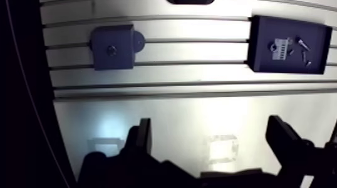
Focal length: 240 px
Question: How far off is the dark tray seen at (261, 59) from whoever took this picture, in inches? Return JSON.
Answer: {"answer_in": 20.4}

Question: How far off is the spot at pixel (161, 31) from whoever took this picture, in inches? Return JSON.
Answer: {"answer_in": 19.3}

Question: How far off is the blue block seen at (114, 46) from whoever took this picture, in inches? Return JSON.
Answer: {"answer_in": 16.8}

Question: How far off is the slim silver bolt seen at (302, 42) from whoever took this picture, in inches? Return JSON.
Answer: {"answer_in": 19.4}

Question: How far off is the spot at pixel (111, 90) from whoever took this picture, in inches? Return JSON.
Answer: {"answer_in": 21.3}

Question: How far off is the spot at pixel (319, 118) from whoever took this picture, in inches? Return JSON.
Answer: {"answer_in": 23.5}

